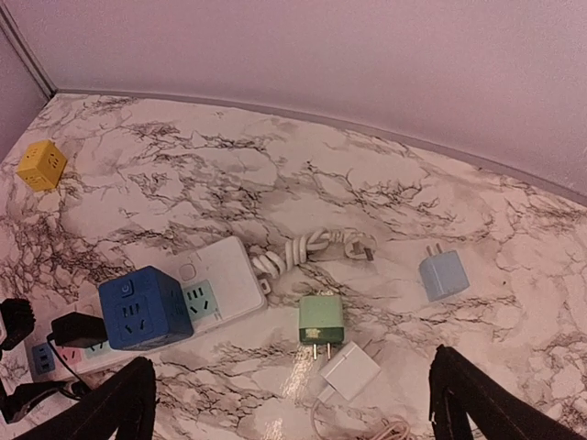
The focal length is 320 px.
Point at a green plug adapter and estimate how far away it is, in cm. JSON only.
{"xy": [321, 317], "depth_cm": 27.9}
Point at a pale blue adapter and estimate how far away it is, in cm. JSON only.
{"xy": [445, 276], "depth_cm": 28.6}
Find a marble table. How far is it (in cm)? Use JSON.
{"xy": [230, 175], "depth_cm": 40.0}
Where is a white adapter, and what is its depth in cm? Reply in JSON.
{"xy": [350, 369], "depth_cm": 25.4}
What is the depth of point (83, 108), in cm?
52.3
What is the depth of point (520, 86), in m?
0.284
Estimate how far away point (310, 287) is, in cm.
32.1
